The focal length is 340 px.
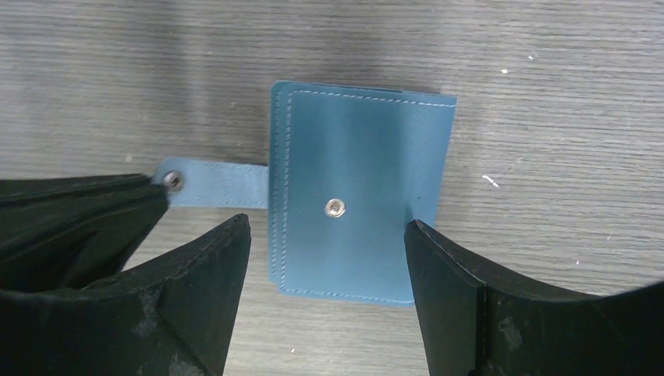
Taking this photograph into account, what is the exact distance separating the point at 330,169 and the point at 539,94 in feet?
0.328

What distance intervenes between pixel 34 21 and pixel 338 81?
13.5 centimetres

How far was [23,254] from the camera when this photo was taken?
8.2cm

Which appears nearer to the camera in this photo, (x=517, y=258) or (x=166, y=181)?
(x=166, y=181)

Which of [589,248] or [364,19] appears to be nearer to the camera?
[364,19]

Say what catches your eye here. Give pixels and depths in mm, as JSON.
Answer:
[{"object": "card holder", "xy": [352, 157], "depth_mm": 145}]

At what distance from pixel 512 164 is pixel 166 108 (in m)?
0.167

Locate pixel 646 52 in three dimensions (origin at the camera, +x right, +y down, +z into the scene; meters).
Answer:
(0.133, -0.058, 0.143)

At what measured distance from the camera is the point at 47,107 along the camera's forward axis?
16.0 centimetres

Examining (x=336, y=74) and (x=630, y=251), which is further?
(x=630, y=251)

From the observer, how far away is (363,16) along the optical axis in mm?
142

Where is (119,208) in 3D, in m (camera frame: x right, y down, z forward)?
(-0.073, 0.007, 0.114)

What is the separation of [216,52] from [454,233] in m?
0.144

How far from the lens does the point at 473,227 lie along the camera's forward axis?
0.174m

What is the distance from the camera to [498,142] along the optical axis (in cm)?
15.9

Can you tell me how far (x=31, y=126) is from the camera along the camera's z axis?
163 millimetres

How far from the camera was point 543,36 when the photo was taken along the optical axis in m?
0.142

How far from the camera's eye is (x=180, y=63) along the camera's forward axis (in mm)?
151
